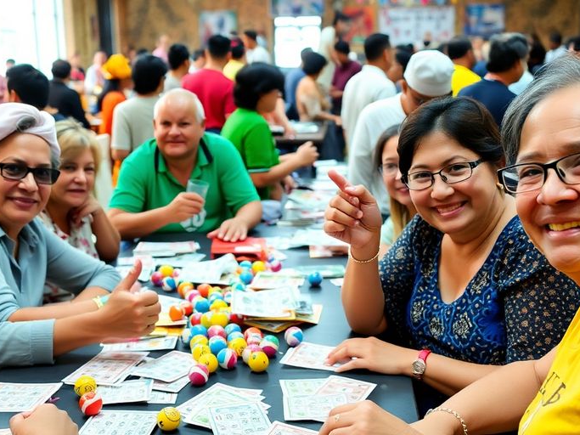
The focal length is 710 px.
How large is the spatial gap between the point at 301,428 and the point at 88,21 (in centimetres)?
1567

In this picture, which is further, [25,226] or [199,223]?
[199,223]

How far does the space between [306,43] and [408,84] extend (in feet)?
45.8

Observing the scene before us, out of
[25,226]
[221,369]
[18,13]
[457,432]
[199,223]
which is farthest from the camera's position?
[18,13]

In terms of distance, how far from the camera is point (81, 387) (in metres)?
1.78

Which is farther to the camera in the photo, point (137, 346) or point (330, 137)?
point (330, 137)

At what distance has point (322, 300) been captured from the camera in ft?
8.69

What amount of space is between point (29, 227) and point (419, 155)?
139 centimetres

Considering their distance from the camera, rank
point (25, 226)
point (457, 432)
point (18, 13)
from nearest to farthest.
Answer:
point (457, 432), point (25, 226), point (18, 13)

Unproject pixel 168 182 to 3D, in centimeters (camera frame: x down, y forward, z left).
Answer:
(-19, 379, 66)

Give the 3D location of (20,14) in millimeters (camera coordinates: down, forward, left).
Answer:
(-3930, 13344, 5213)

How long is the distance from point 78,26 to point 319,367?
14.8 metres

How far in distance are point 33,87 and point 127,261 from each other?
1849mm

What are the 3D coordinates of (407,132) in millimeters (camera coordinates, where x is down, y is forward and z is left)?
(-254, 2142, -347)

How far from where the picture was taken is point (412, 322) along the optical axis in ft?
7.33

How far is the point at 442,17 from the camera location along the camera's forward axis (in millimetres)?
17333

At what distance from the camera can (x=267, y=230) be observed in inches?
151

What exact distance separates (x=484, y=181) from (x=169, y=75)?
5654 millimetres

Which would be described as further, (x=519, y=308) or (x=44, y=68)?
(x=44, y=68)

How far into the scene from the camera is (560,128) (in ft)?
3.87

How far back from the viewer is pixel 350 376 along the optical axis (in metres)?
1.96

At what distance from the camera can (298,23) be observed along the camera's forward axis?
17.6 meters

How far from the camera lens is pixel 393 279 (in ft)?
7.67
